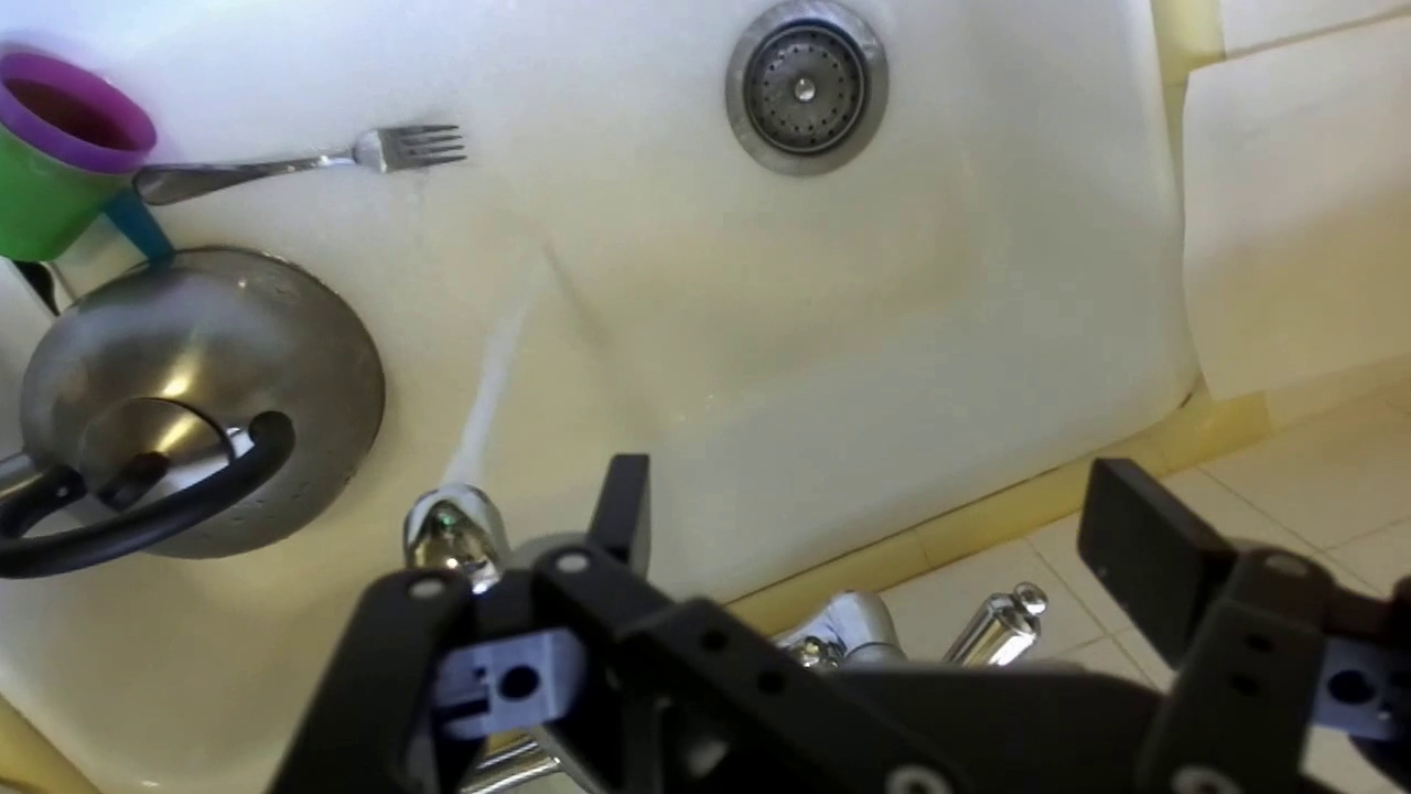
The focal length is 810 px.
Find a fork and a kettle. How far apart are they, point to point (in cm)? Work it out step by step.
Fork: at (394, 147), depth ≈ 51.9 cm
Kettle: at (203, 389), depth ≈ 46.1 cm
Difference across the image ≈ 17.9 cm
Depth difference = 51.9 - 46.1 = 5.8 cm
Straight-line distance = sqrt(difference across the image^2 + depth difference^2) = sqrt(17.9^2 + 5.8^2) = 18.8 cm
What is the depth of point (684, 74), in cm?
53.2
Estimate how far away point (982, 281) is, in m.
0.601
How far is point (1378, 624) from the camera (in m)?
0.110
